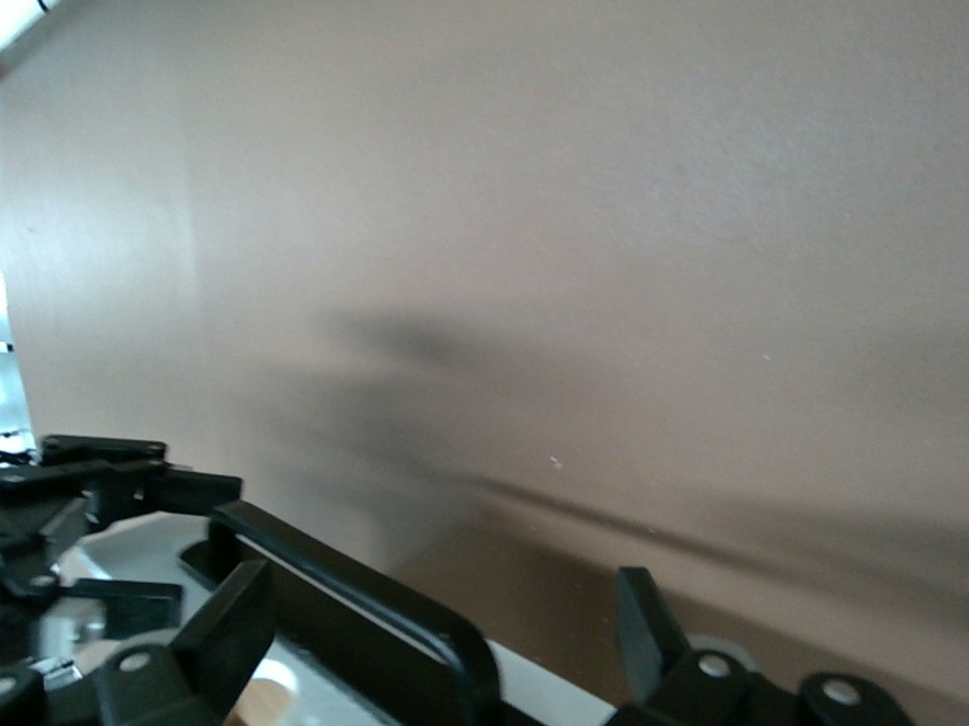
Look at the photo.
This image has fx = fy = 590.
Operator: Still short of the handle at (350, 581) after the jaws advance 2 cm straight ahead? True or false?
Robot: true
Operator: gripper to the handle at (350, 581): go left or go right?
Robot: In this image, the handle at (350, 581) sits on the gripper's left.
